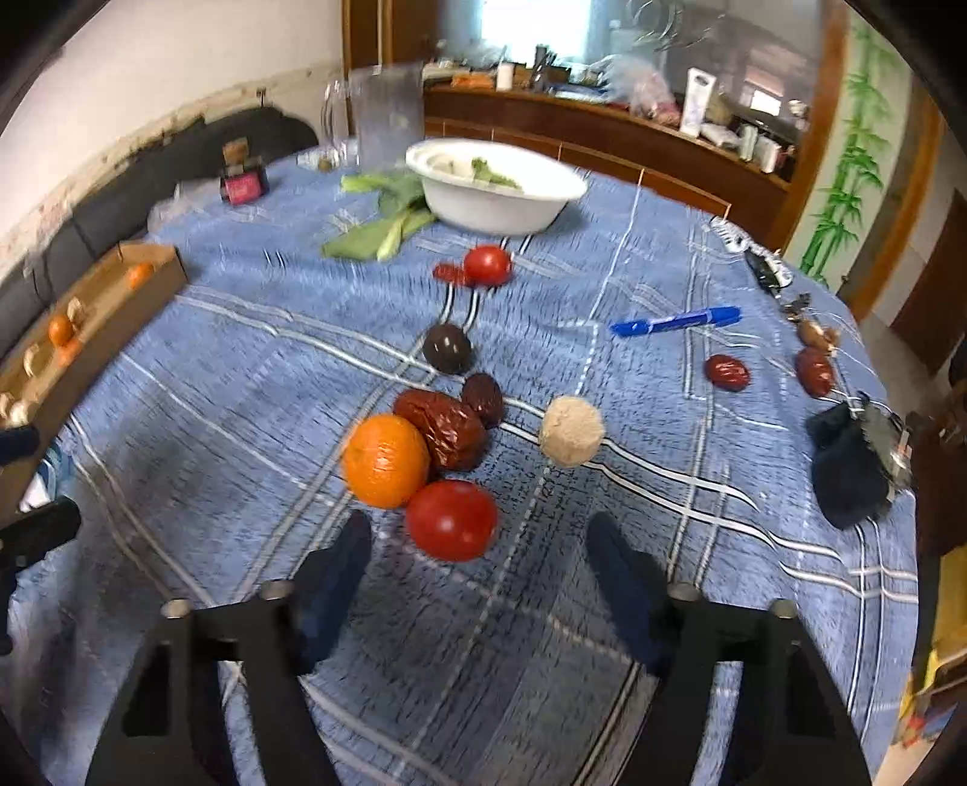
(1) With the red tomato at [450, 520] as the destination, does the white bowl at [501, 206] travel closer to the camera or farther from the camera?
Solution: Closer.
(2) Which horizontal direction does the blue marker at [674, 321] take toward the white bowl at [501, 206] in this image, right or left?
Solution: Left.
(3) Relative to the blue marker at [674, 321], tell me if the dark plum at [447, 348] is right or left in the image.
Solution: Left.
(4) From the dark plum at [447, 348] to the red tomato at [450, 520]: what is the 3D move in camera-relative left/right, up/down and forward/back?
Solution: Right by 6 millimetres, then down by 67 millimetres, then back by 59 millimetres.
(5) Does the red tomato at [450, 520] come in wider than 20 millimetres? Write 1 for yes and 0 for no.
Solution: 1
(6) Does the dark plum at [447, 348] have a width below 46 millimetres? Write 1 for yes and 0 for no.
Solution: 1
